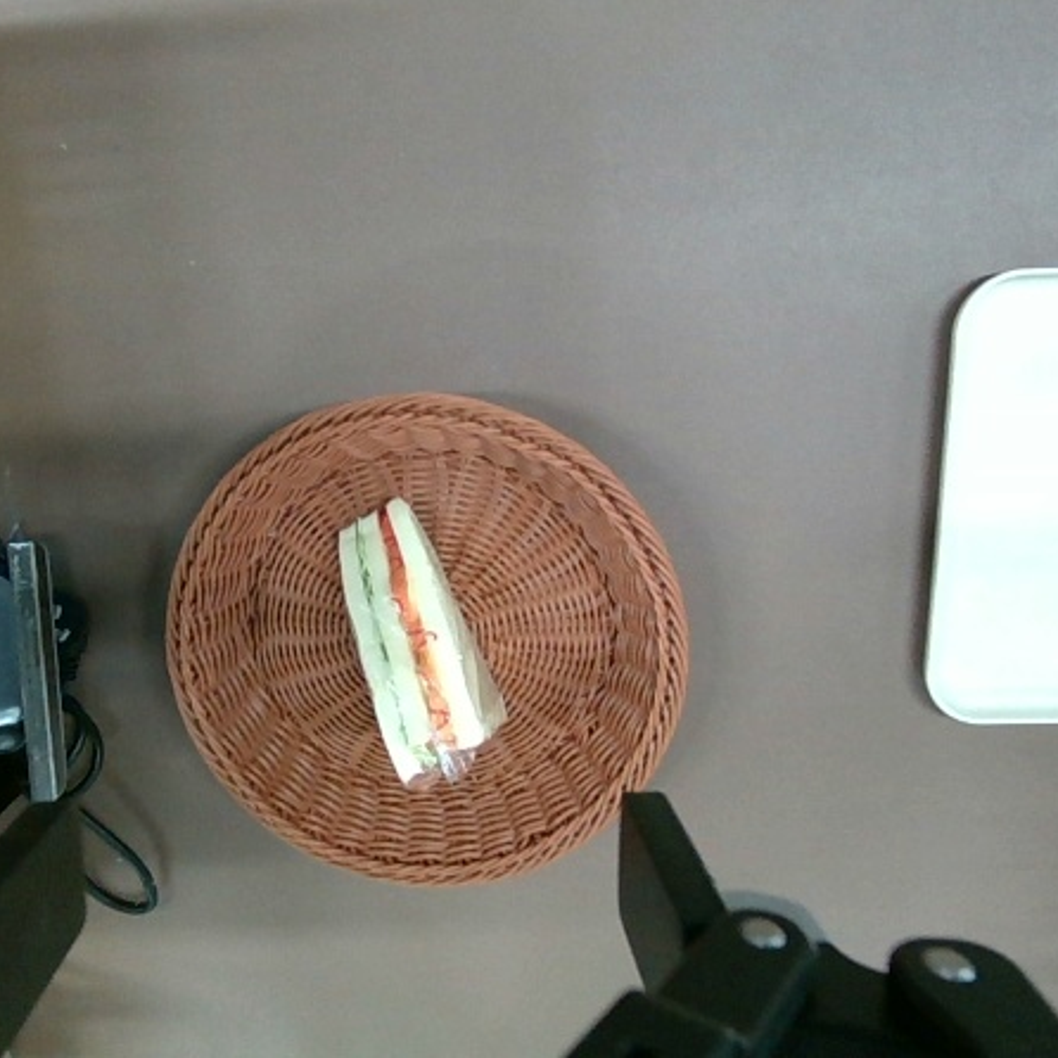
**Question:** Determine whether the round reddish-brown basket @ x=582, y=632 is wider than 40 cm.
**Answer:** No.

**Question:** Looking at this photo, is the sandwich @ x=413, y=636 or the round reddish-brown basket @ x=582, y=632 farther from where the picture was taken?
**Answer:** Looks like the round reddish-brown basket.

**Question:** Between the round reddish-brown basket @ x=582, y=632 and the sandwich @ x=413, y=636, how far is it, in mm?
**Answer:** roughly 120 mm

